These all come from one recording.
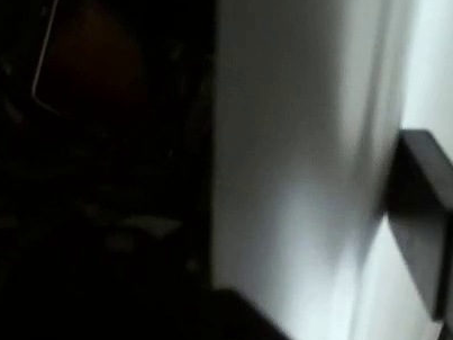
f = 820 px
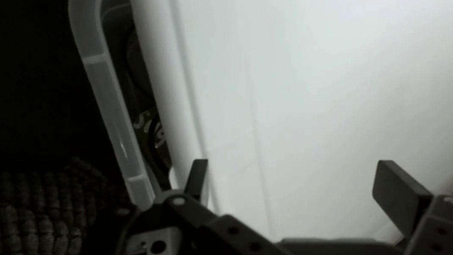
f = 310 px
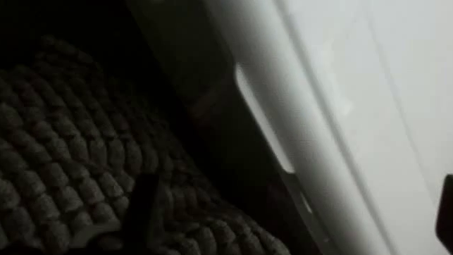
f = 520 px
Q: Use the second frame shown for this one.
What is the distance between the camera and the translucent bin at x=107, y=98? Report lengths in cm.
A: Roughly 18 centimeters.
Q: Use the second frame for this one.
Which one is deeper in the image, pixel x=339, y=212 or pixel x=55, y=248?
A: Pixel x=339, y=212.
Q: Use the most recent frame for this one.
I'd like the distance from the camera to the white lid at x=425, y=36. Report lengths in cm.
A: Roughly 27 centimeters.
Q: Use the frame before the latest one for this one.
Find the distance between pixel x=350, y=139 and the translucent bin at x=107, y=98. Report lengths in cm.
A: Roughly 22 centimeters.
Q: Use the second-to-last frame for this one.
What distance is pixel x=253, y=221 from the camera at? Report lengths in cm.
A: Roughly 24 centimeters.
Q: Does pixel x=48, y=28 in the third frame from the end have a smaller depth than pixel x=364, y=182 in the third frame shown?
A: No.
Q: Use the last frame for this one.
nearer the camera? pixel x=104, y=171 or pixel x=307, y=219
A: Pixel x=104, y=171.
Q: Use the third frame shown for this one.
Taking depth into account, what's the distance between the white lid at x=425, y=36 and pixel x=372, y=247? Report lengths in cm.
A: Roughly 11 centimeters.
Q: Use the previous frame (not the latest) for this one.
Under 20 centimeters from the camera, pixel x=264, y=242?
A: Yes.
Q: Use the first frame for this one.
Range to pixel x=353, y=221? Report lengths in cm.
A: Roughly 15 centimeters.
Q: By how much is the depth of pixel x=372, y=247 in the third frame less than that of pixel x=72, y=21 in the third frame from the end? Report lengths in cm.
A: 11 centimeters.
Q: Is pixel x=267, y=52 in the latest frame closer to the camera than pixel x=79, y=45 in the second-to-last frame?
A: No.
